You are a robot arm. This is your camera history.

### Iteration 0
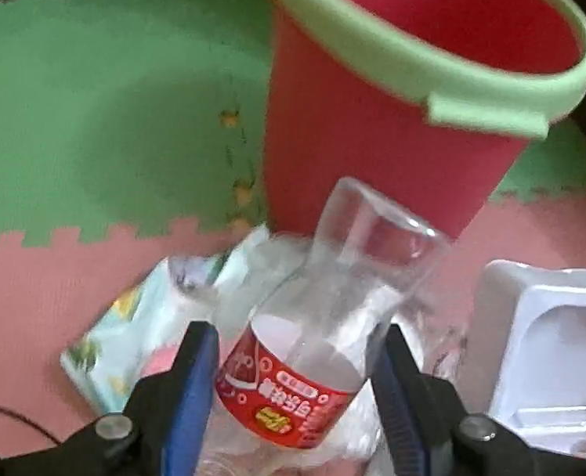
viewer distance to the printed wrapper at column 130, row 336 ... 323 millimetres
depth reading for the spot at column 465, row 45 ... 406 millimetres

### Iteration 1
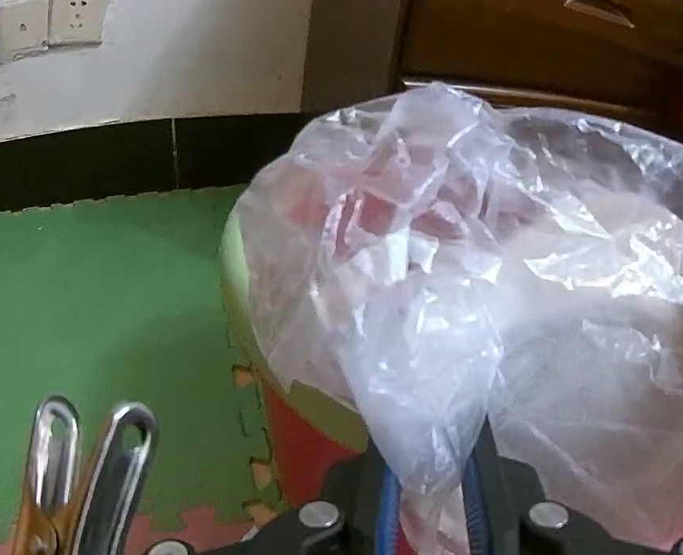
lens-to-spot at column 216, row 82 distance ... 690 millimetres
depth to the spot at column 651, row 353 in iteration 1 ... 109 millimetres

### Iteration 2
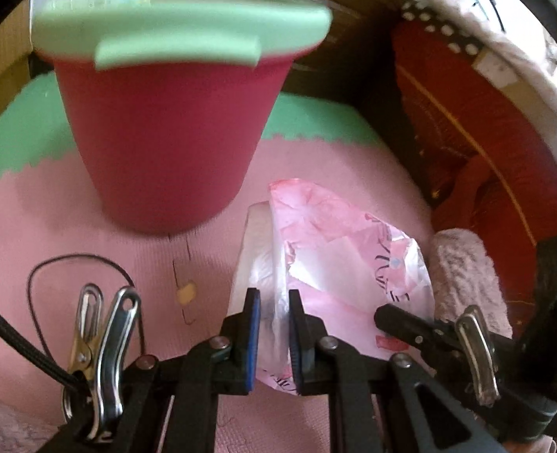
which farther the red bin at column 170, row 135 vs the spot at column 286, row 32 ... The red bin at column 170, row 135
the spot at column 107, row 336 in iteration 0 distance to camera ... 314 millimetres
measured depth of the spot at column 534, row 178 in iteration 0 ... 570 millimetres
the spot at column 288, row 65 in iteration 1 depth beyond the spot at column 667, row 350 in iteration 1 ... 595 millimetres
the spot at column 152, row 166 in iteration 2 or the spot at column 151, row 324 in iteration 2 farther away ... The spot at column 151, row 324 in iteration 2
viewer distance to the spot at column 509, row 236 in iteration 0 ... 498 millimetres
